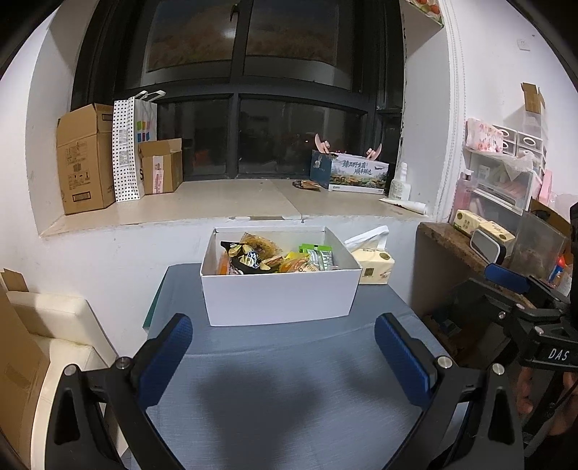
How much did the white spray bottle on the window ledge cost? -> The photo doesn't show what the bottle cost, so I can't tell.
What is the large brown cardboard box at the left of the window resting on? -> The window ledge
The grey-blue table seen at (x=289, y=380) and the cluttered wooden shelf seen at (x=452, y=242): distance? -> 64.5 centimeters.
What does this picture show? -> A room with a grey-blue table holding a white bin of colourful packages, a wide window ledge with boxes behind it, a cluttered shelf on the right, and black gripper parts in the foreground.
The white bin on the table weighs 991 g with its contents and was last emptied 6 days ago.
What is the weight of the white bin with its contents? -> The white bin weighs 991 g with its contents.
